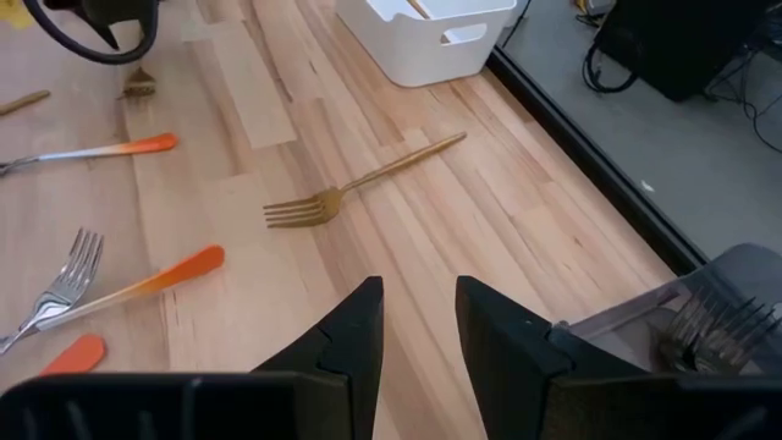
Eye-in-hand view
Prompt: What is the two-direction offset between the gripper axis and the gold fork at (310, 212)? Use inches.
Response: left 2.8 inches, down 1.8 inches

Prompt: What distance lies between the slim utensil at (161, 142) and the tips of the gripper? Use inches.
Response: 12.3 inches

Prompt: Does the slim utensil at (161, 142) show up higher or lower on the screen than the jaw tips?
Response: higher

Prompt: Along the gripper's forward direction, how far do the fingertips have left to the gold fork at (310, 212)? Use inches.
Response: 7.7 inches

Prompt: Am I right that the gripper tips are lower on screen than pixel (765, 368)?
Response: no

